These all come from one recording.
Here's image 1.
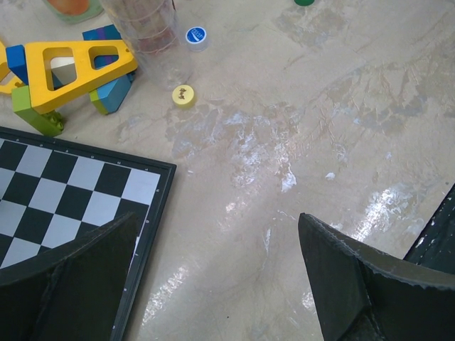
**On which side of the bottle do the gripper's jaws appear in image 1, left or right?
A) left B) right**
B)

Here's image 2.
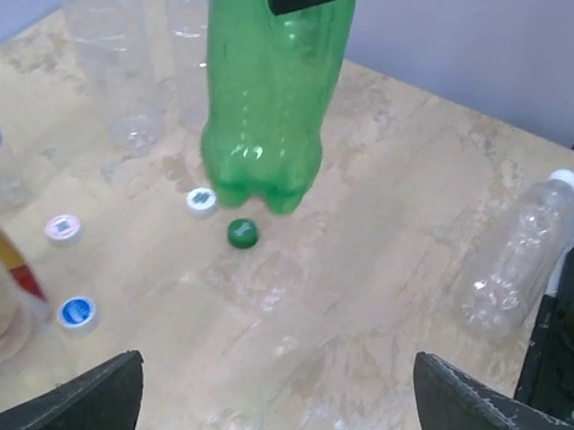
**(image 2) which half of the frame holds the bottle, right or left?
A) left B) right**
B)

